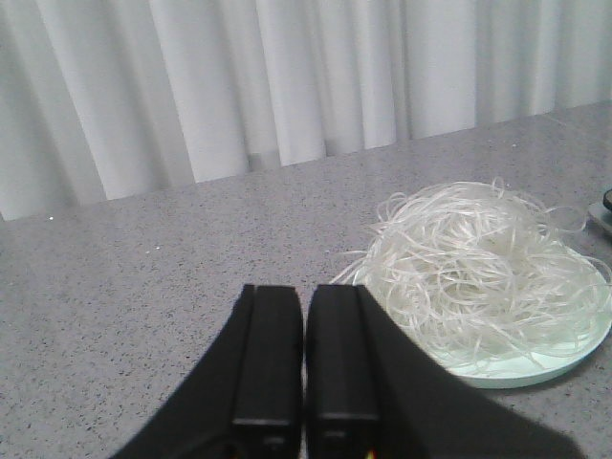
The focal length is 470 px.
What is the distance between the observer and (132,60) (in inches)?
25.78

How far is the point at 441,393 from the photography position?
0.070 meters

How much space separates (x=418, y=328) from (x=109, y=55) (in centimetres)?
54.5

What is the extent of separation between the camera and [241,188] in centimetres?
65.2

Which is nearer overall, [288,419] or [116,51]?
[288,419]

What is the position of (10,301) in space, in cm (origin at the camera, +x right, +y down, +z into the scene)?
(-30.6, 9.6, 48.7)

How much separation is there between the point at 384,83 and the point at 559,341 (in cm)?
45.6

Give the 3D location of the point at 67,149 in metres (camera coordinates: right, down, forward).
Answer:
(-0.354, -0.087, 0.698)

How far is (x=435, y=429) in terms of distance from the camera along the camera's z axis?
0.062 m

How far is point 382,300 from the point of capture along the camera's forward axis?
0.344m

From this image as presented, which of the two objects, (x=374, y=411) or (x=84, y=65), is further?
(x=84, y=65)

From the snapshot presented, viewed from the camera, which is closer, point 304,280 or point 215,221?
point 304,280

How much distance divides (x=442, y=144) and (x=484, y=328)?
1.365 ft

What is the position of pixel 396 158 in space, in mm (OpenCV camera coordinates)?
(127, -71, 663)

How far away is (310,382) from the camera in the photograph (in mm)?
85

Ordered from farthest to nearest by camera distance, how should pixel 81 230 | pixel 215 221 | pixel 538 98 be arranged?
pixel 538 98 → pixel 81 230 → pixel 215 221

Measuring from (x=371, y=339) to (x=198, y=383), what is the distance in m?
0.032

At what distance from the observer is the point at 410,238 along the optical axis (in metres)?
0.340

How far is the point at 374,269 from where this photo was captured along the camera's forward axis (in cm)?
35.4

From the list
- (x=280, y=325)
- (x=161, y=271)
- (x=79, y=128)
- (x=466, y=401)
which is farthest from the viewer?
(x=79, y=128)

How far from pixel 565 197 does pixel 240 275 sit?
1.130 ft

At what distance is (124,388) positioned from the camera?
0.352 metres

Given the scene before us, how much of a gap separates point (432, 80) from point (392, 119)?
0.258 ft
